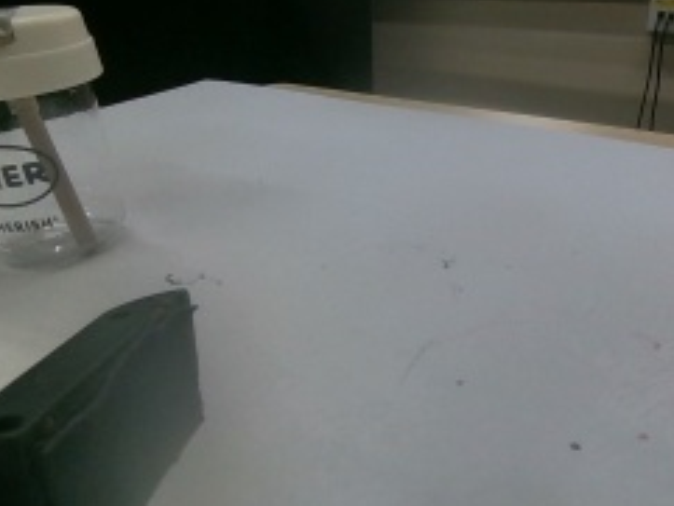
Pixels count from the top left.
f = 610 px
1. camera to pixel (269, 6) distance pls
about 47.8 inches
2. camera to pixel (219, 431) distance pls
about 8.1 inches
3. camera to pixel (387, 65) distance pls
about 70.5 inches
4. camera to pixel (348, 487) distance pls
about 7.0 inches
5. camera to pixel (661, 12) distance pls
about 50.8 inches
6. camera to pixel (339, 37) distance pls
about 55.5 inches
